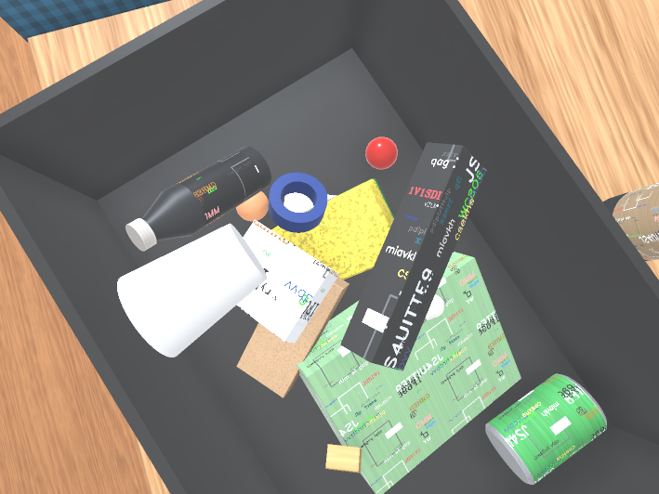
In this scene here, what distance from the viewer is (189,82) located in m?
0.448

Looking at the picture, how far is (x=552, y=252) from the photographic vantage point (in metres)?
0.466

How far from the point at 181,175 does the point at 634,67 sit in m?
0.625

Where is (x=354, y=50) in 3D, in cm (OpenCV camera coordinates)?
(3.3, -25.9, 60.3)

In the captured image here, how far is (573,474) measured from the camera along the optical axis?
540mm

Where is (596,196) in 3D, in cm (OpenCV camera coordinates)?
(21.6, -4.1, 37.6)

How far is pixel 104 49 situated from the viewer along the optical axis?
1.920 feet

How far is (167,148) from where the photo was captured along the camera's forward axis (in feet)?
1.797

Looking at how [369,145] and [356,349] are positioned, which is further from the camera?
[369,145]

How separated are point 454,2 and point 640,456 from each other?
503 millimetres

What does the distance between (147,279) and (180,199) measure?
124 millimetres

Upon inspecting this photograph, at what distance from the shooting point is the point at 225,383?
549 mm

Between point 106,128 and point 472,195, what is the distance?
0.347 meters

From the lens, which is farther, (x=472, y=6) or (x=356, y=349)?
(x=472, y=6)

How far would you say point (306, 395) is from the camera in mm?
554

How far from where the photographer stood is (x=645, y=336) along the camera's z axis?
1.355 ft

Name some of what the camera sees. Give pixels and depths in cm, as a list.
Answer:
- box (428, 386): 46.7 cm
- ball (254, 207): 53.5 cm
- can (546, 427): 49.9 cm

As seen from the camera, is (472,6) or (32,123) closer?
(32,123)
